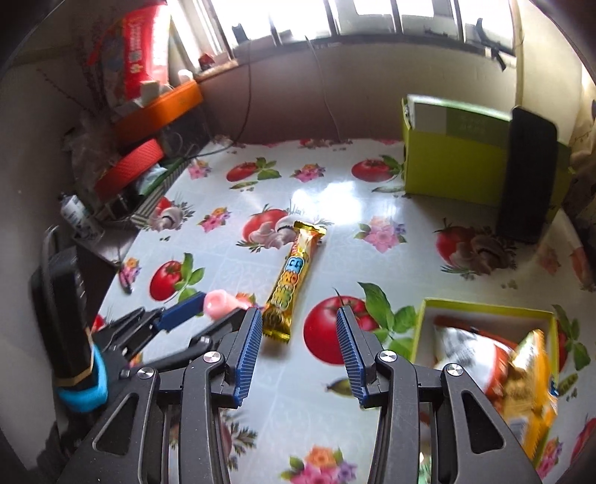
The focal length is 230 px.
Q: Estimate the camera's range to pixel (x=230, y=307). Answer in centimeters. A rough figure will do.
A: 20 cm
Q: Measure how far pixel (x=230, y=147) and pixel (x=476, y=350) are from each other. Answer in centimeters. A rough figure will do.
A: 56 cm
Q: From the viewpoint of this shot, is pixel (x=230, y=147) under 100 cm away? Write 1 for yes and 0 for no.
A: 1
